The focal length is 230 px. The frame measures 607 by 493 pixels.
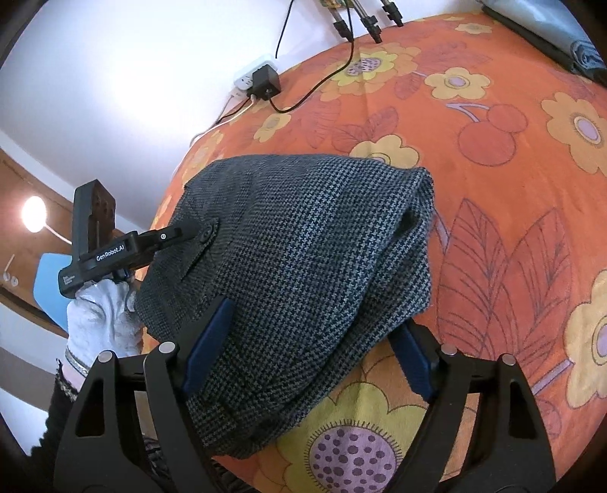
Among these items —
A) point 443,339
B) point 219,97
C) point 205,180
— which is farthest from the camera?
point 219,97

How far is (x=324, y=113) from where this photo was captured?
0.239 metres

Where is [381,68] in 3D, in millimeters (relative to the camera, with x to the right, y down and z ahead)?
(96, -216, 224)

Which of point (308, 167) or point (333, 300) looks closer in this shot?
point (333, 300)

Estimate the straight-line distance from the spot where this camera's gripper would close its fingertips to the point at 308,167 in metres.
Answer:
0.081

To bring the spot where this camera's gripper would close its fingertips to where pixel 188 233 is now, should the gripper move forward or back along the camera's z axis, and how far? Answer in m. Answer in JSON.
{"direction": "forward", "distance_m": 0.066}

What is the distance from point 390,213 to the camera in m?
0.107

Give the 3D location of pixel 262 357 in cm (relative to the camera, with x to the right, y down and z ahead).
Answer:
(-2.1, 5.9, 10.6)

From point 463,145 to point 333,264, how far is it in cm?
12.7

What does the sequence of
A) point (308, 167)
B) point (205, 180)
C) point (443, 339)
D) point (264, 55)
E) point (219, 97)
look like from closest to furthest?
point (443, 339) < point (308, 167) < point (205, 180) < point (264, 55) < point (219, 97)

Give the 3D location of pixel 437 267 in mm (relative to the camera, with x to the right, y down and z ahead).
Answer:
(72, 15, 110)

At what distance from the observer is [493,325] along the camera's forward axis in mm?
80

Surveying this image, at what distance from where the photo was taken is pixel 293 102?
0.304 meters

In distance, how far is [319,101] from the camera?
0.858ft

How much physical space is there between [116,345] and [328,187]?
254 mm

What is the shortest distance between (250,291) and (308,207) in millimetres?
54

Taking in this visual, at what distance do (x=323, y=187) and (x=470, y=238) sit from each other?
0.287 ft

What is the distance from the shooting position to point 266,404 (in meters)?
0.098

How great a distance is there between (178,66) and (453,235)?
2.157 ft

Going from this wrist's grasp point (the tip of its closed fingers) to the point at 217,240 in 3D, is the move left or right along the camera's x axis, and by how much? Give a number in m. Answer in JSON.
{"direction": "left", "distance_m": 0.065}

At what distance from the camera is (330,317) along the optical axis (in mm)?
103

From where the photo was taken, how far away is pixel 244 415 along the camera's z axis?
3.84 inches

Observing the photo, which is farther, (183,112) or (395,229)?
(183,112)

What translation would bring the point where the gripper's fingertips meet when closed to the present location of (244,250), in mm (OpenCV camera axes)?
(-35, -31, 0)

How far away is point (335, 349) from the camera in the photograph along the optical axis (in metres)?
0.104

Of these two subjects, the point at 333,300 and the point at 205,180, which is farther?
the point at 205,180

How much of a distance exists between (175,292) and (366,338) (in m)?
0.153
